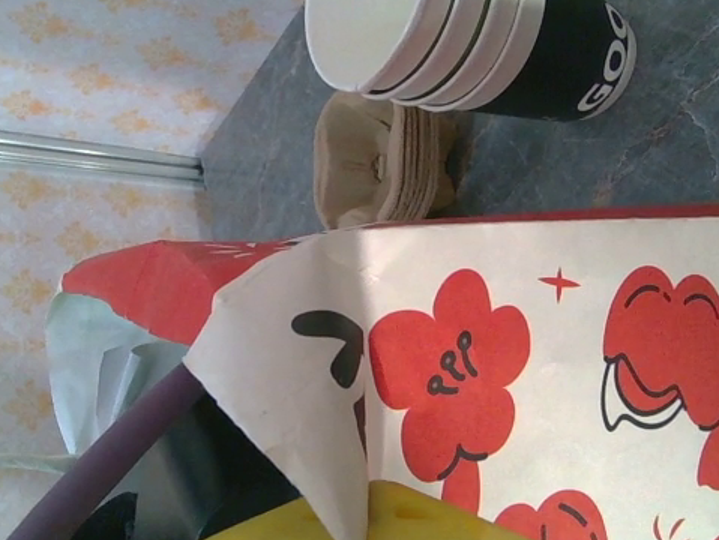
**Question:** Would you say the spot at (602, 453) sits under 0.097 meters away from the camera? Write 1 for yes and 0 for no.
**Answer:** 0

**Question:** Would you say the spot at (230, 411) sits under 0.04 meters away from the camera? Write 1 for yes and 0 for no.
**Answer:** 0

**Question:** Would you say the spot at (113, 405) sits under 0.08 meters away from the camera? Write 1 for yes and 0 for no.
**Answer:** 0

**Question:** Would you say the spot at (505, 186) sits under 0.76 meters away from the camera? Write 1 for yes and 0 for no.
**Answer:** 1

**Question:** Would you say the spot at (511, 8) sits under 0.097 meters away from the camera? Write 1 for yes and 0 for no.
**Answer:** 0

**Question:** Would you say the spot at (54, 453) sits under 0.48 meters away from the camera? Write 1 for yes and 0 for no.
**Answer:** 0

